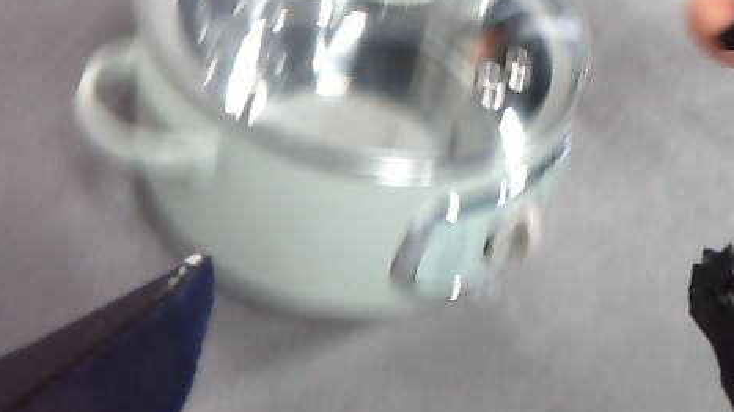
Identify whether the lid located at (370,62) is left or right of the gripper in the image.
It's left for the lid located at (370,62).
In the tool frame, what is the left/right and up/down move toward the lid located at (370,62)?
You'd move 5.8 centimetres to the left and 5.1 centimetres down.
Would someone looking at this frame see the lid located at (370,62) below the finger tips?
No.
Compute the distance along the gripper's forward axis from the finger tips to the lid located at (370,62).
Still 35.1 centimetres.
